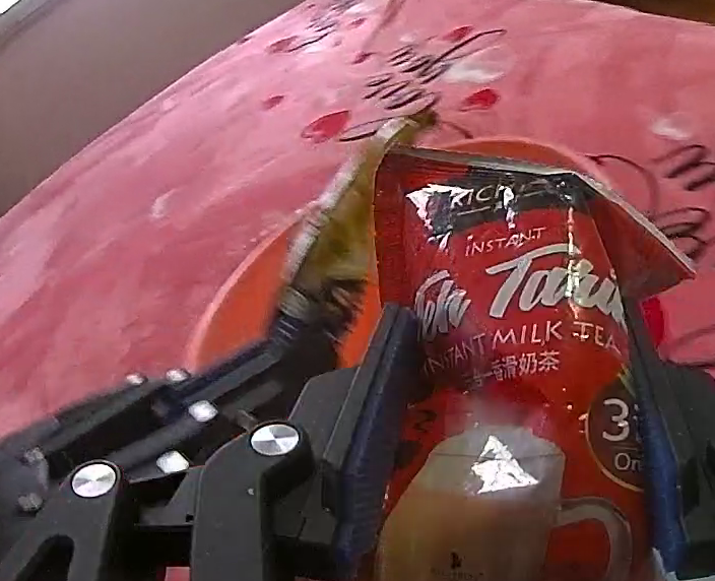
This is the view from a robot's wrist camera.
depth of the surface at (367, 134)
Answer in inches. Just the number.
33.7
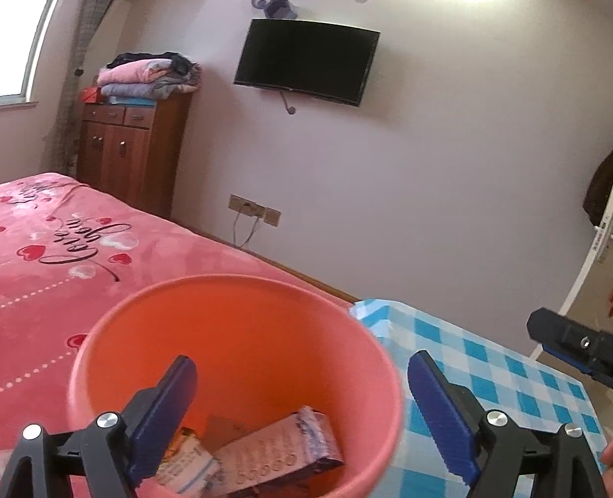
depth of the surface at (442, 218)
Answer in inches. Just the number.
54.8
